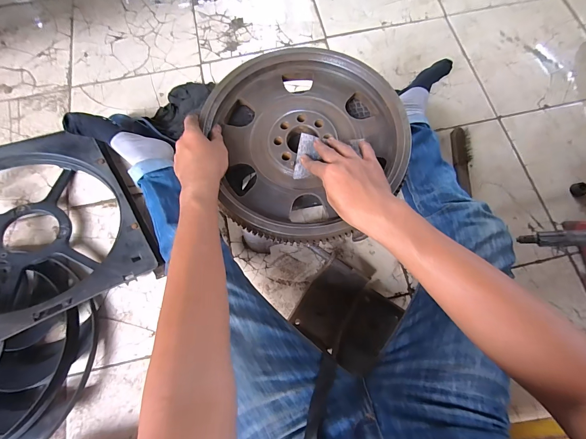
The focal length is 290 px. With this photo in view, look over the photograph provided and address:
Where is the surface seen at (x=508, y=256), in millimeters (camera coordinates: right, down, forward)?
(357, 62, 482)

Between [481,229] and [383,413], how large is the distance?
1.117ft

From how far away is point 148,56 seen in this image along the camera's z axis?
2.989 feet

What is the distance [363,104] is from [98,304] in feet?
2.408

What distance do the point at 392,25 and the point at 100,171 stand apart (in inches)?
37.88

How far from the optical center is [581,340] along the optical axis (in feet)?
0.774

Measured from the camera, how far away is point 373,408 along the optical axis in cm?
37.8

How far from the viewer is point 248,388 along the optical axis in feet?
1.341

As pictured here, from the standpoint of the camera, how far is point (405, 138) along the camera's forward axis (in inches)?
16.51

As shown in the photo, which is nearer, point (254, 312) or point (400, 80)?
point (254, 312)

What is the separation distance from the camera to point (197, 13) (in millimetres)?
954

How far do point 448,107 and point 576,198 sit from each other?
1.297 feet

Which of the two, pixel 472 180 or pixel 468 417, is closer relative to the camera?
pixel 468 417

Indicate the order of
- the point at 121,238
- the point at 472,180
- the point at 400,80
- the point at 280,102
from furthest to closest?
1. the point at 400,80
2. the point at 472,180
3. the point at 121,238
4. the point at 280,102

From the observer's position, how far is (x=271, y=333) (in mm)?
470

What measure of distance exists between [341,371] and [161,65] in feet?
3.205

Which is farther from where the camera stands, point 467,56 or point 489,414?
point 467,56

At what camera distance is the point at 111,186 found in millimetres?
752

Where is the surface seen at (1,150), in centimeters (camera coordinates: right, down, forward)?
(-69.9, -16.5, 69.9)

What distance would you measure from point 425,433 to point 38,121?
117.1cm

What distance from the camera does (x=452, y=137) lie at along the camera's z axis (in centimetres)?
78.6

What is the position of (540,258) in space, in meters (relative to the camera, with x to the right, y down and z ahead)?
(0.603, 0.094, 0.710)

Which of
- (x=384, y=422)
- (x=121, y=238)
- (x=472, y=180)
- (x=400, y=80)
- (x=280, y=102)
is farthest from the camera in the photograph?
(x=400, y=80)
